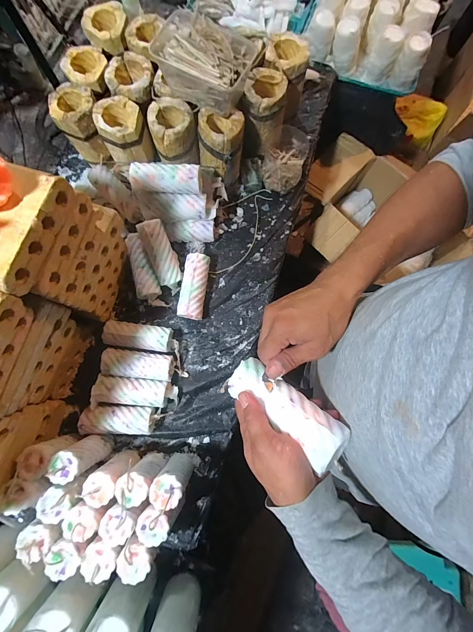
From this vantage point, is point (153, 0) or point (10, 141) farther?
point (153, 0)

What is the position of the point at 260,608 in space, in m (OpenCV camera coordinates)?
(0.096, 1.172, 1.113)

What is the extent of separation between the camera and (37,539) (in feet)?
1.418

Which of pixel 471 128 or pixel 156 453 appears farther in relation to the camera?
pixel 471 128

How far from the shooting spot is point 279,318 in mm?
302

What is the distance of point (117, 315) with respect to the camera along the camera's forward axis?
0.630m

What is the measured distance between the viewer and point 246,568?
1181 mm

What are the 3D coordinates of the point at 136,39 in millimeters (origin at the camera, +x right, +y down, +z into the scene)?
(-200, -551, 554)

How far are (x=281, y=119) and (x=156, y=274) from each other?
42.6 cm

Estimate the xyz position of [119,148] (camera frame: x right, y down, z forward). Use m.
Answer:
(-0.246, -0.350, 0.583)

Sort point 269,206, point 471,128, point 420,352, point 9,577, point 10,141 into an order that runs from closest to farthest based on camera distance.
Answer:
point 420,352 → point 9,577 → point 269,206 → point 471,128 → point 10,141

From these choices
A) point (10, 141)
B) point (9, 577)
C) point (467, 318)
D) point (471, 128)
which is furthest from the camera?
point (10, 141)

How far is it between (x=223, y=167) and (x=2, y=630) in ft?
2.762

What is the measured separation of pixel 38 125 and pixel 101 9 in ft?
4.387

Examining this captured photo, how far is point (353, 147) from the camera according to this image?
0.854m

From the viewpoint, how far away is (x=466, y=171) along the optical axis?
30.8 cm

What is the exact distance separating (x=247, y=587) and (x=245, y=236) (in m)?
1.392

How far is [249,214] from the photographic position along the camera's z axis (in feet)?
2.209

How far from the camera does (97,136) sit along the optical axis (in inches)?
23.17

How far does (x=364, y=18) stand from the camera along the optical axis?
70.4cm

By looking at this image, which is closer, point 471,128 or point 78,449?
point 78,449

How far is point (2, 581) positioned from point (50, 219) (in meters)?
0.551

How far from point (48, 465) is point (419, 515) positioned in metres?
0.520
